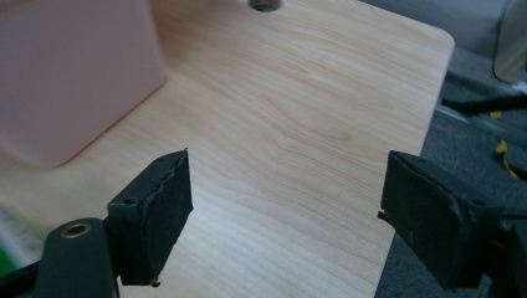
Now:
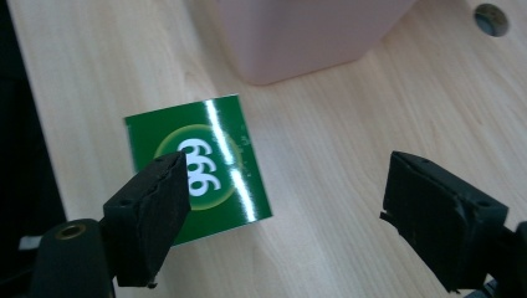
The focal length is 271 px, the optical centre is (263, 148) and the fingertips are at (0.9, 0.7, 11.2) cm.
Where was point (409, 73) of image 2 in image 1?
[219, 70]
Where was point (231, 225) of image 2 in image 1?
out of view
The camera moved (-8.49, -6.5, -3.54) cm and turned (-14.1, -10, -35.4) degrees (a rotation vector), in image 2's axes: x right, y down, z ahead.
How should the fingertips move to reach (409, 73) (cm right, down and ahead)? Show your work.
Same point in image 1: (219, 70)
Lens distortion: small
With the camera's turn undone = (219, 70) rotated by (14.1, 10, 35.4) degrees = (343, -4)
Shift in y = -4 - 73 = -77 px
Pixels from centre = -4 - 148 = -152 px
Depth = (focal length * move down - pixels from centre * move ahead) / shift = (271 * (-6.5) - (-152) * (-3.54)) / (-77) = (-1761.5 - 538.08) / (-77) = -2299.58 / (-77) = 29.9 cm
Right of the camera ~ 16.3 cm
Down from the camera ~ -8.3 cm
Offset = (right, down, depth) - fingertips = (16.3, -8.3, 29.9) - (0.9, 0.7, 11.2) = (15.4, -9.0, 18.7) cm
Between the fingers? no
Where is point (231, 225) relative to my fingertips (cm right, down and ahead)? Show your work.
Same point in image 1: out of view, so can't triangulate
Depth ~ 16.2 cm
Right of the camera = (x - centre x) * depth / focal length = (231 - 263) * 16.2 / 271 = -1.9 cm
Down from the camera = (y - centre y) * depth / focal length = (225 - 148) * 16.2 / 271 = 4.6 cm
Offset = (right, down, depth) - fingertips = (-1.9, 4.6, 16.2) - (0.9, 0.7, 11.2) = (-2.8, 3.9, 5.0) cm
Between the fingers? no
